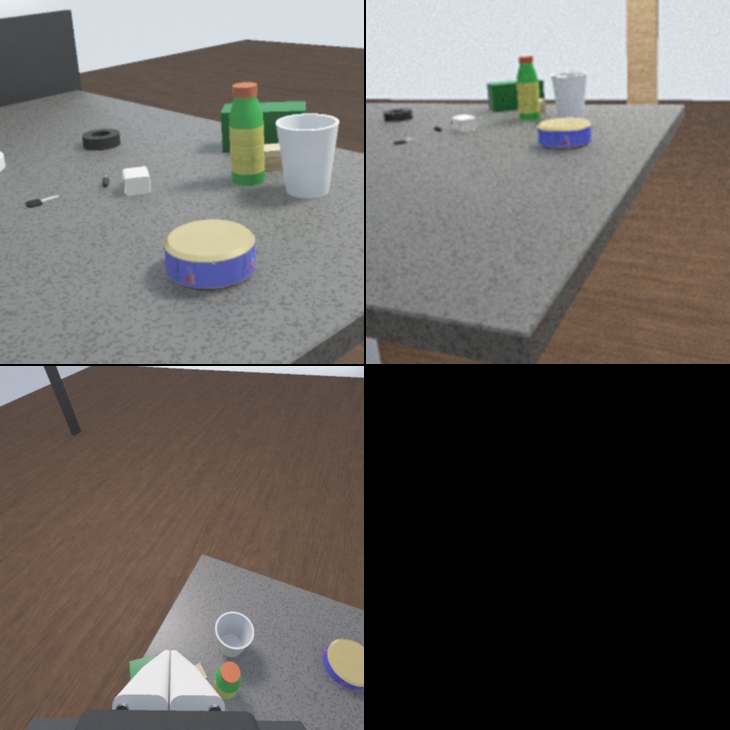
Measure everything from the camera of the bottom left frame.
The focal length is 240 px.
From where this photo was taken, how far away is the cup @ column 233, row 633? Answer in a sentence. The camera is 0.53 m from the cup @ column 233, row 633.
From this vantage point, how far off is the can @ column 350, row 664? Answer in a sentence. I'd estimate 0.46 m.
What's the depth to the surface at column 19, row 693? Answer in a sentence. It's about 1.11 m away.
